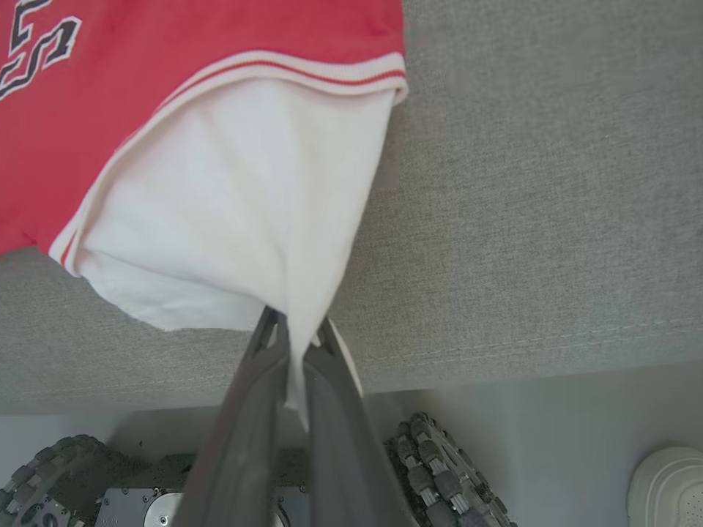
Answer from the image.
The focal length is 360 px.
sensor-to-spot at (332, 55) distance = 12.5 cm.
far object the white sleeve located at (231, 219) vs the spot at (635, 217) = The spot at (635, 217).
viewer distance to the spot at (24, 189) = 15.4 cm.
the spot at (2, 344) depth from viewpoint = 17.9 cm.
